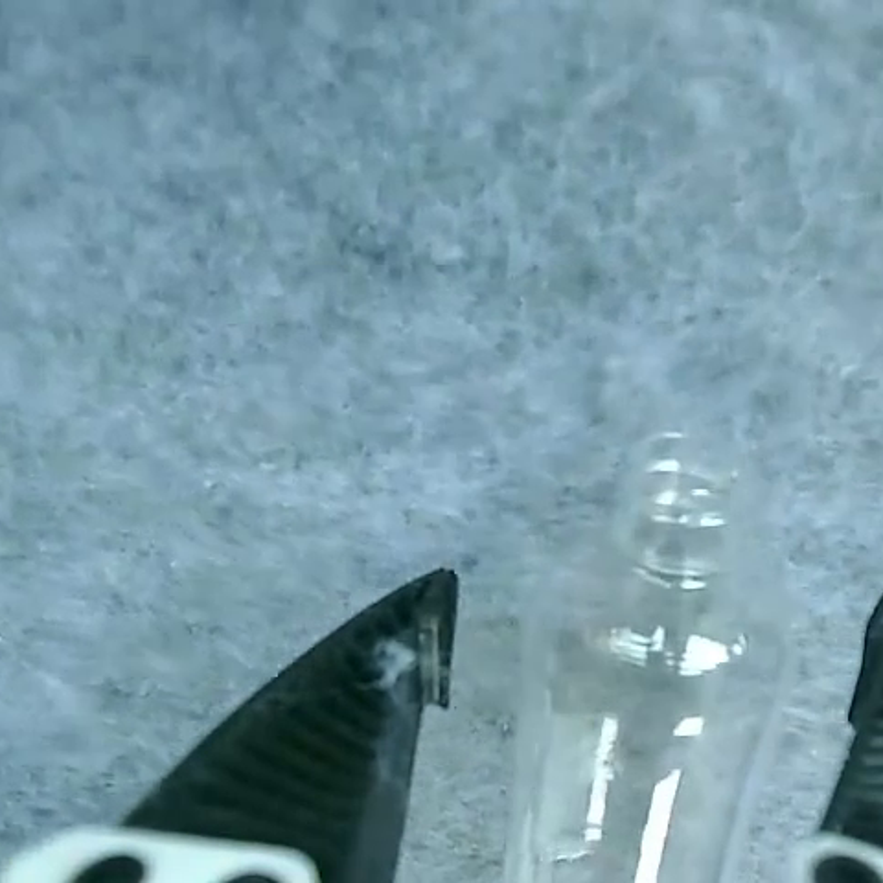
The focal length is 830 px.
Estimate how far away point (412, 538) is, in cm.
14.6
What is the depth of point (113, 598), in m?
0.16
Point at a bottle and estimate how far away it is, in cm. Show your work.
Location: (653, 663)
Endpoints: (523, 652), (787, 672)
Size in pixels = √((787 - 523)² + (672 - 652)²) = 265 px
Real size ≈ 4.9 cm
Depth = focal length · real size / size in pixels = 830 · 4.9 / 265 = 15.3 cm
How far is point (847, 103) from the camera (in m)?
0.11
